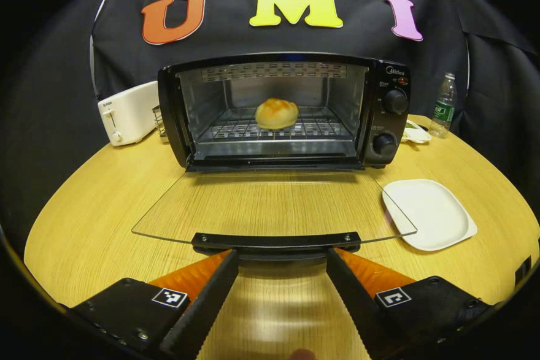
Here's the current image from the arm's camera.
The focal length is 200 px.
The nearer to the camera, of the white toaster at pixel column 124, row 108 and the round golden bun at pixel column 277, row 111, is the round golden bun.
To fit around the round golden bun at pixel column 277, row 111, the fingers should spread 6.7 cm.
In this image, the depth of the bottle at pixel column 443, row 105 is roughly 34.9 cm.
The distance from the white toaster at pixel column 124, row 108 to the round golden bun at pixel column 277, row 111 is 38.9 cm.
